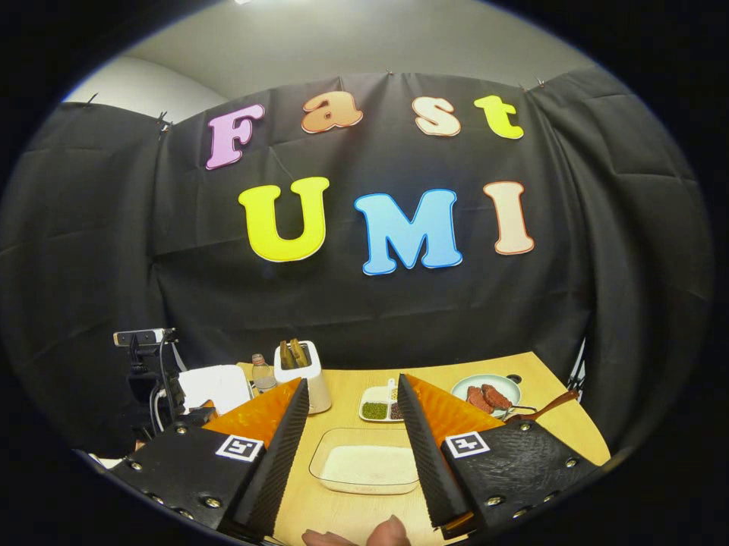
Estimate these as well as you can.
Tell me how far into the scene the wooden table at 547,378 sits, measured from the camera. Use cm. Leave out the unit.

53.9

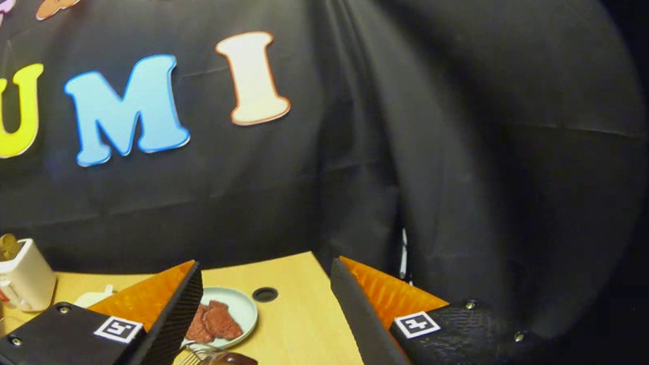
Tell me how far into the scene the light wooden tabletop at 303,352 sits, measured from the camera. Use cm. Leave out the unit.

34.2

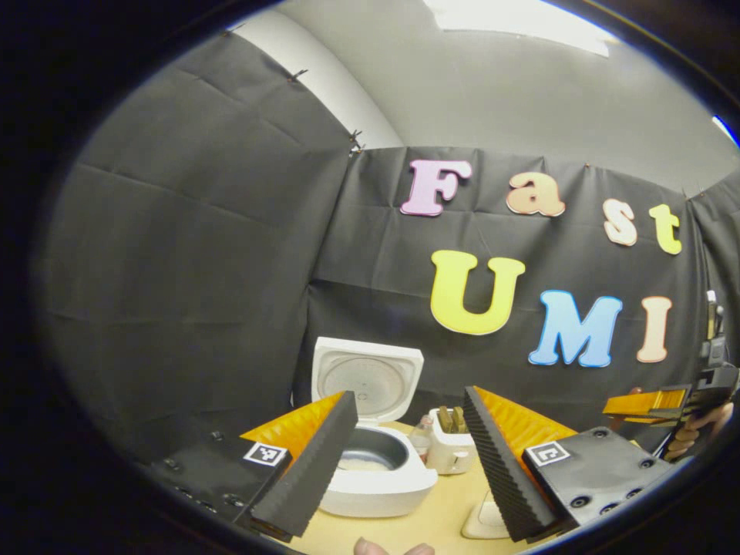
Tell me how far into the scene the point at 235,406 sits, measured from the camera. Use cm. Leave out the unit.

73.1

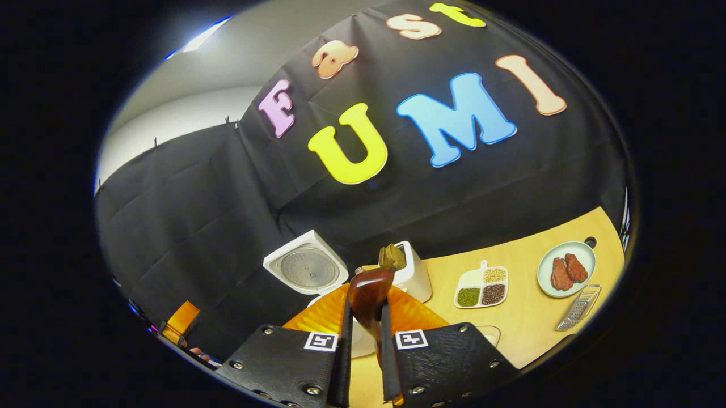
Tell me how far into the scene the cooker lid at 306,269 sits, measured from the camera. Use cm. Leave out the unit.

55.7

